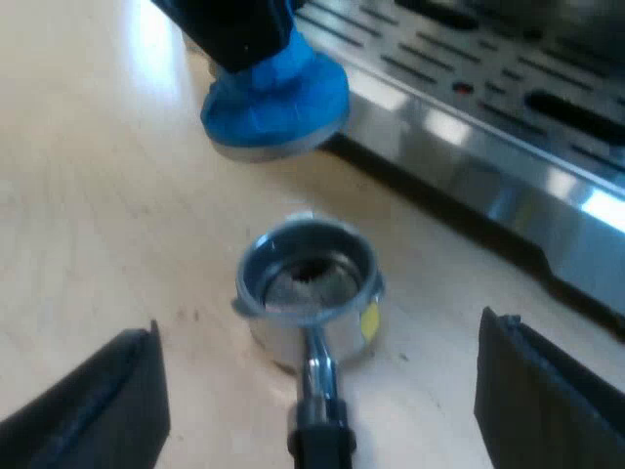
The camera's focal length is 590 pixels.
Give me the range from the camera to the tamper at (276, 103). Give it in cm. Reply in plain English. The distance between the lens and the tamper at (276, 103) is 18.2 centimeters.
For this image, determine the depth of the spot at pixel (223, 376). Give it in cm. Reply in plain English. The distance between the camera and the spot at pixel (223, 376) comes out to 25.9 centimeters.
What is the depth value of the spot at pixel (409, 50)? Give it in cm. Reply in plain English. From the viewpoint of this photo, the spot at pixel (409, 50) is 32.6 centimeters away.
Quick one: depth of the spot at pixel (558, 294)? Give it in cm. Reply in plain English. The distance from the camera to the spot at pixel (558, 294) is 28.5 centimeters.
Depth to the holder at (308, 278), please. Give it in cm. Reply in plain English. The holder at (308, 278) has a depth from the camera of 27.2 centimeters.
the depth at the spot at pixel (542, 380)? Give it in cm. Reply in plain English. The camera is separated from the spot at pixel (542, 380) by 8.9 centimeters.
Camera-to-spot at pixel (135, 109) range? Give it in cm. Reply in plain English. From the lens, the spot at pixel (135, 109) is about 38.8 centimeters away.
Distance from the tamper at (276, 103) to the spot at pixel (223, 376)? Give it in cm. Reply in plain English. Measured in 3D, the distance from the spot at pixel (223, 376) to the tamper at (276, 103) is 13.0 centimeters.
